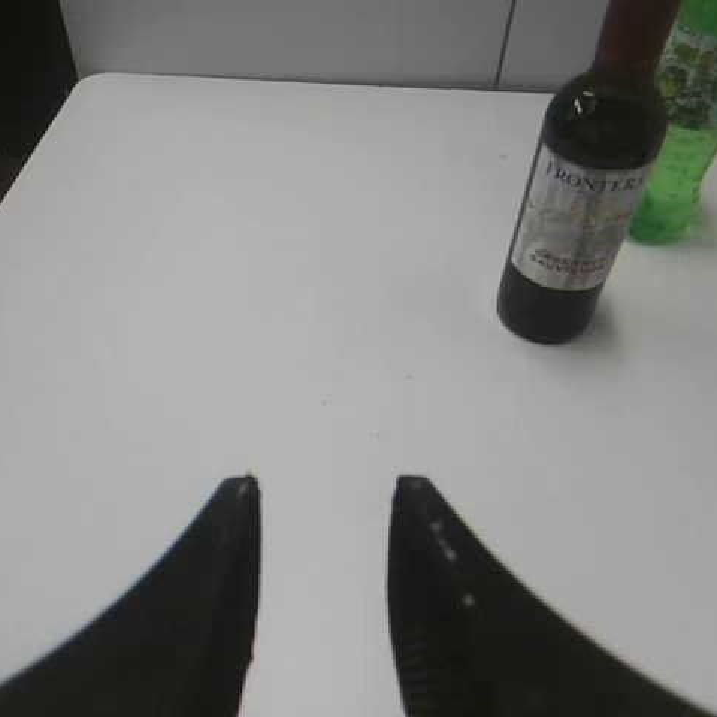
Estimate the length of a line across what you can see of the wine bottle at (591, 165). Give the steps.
True span ≈ 5.6 cm
Opposite edges: (538, 146), (645, 184)
Span in pixels = √((645 − 538)² + (184 − 146)²) = 114 px
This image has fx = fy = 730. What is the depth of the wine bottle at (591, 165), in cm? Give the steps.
Depth = focal length × true span ÷ span in pixels = 730 × 5.6 ÷ 114 = 35.9 cm
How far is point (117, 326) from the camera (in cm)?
47.2
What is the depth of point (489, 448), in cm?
40.3
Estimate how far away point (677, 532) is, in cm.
36.7
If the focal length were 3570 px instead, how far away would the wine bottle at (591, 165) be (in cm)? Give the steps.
Depth = focal length × true span ÷ span in pixels = 3570 × 5.6 ÷ 114 = 175.4 cm
